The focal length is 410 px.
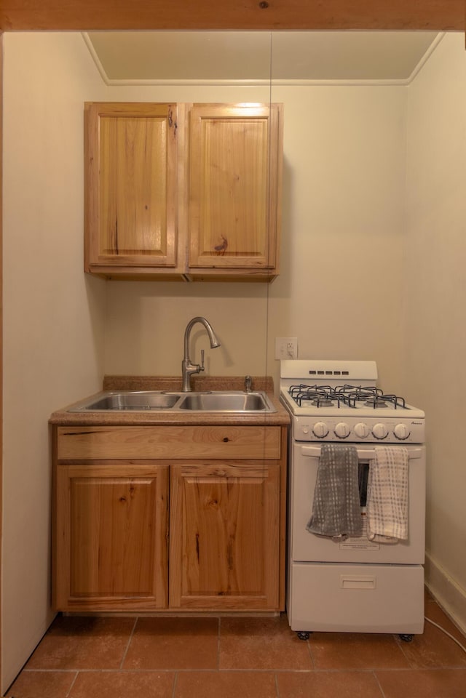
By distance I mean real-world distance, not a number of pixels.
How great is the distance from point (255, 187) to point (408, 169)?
3.07ft

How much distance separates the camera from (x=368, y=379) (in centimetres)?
221

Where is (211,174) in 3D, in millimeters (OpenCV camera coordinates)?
(-99, -806, 1898)

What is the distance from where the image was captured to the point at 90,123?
1.87 m

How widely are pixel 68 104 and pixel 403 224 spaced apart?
1.74 meters

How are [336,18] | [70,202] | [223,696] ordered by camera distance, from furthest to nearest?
[70,202]
[223,696]
[336,18]

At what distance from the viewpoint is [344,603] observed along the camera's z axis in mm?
1561

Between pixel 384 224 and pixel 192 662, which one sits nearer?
pixel 192 662

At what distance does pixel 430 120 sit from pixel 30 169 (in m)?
1.81

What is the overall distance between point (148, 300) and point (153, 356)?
12.2 inches

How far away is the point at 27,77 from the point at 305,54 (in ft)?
4.40

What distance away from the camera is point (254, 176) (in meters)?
1.90

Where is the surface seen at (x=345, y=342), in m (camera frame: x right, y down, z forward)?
(0.63, -0.04, 2.30)

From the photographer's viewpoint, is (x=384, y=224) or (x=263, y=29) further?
(x=384, y=224)

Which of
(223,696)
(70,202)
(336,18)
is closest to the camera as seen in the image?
(336,18)

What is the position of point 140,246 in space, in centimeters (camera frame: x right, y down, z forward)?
(-42, -47, 190)

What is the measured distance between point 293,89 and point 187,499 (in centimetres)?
216

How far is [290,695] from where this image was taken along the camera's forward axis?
52.7 inches

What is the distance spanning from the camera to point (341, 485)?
5.01 ft

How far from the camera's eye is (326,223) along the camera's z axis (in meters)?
2.27

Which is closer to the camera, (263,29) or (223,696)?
(263,29)

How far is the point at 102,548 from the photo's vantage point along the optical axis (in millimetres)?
1607

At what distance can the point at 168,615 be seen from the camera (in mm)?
1702
